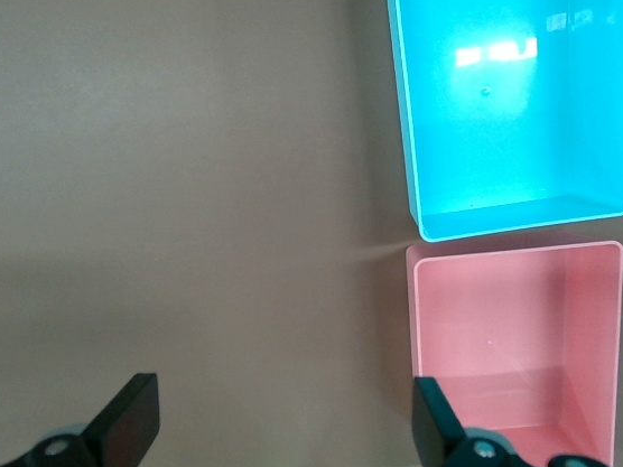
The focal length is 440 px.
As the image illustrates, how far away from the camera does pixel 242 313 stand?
24.26 inches

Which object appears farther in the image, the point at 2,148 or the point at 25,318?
the point at 25,318

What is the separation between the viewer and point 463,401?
2.085 ft

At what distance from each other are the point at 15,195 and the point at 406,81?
0.531 m

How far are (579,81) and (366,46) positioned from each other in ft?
0.872

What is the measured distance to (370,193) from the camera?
57.7 centimetres

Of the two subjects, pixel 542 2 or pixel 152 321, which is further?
pixel 152 321

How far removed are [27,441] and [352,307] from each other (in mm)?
539

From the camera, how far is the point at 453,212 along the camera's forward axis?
0.579m

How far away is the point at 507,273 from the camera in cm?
59.4

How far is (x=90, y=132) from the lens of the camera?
57.0 centimetres

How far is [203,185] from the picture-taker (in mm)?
580

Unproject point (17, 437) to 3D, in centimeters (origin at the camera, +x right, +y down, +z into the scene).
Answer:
(-44.8, 31.1, 66.6)

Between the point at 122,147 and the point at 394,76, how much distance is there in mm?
366

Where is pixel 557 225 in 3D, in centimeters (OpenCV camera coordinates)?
(33.1, -1.0, 57.5)

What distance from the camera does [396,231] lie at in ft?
1.925

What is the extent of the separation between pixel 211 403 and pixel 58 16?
1.844 ft

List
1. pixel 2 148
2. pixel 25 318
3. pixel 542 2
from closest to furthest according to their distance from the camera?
pixel 542 2 < pixel 2 148 < pixel 25 318

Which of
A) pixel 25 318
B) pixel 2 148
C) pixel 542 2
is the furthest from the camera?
pixel 25 318

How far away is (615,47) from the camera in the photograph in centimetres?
45.5

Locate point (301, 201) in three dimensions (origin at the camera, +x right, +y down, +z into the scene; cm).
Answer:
(-1.3, -4.3, 58.1)

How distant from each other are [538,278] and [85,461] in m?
0.613

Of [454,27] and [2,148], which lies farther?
[2,148]
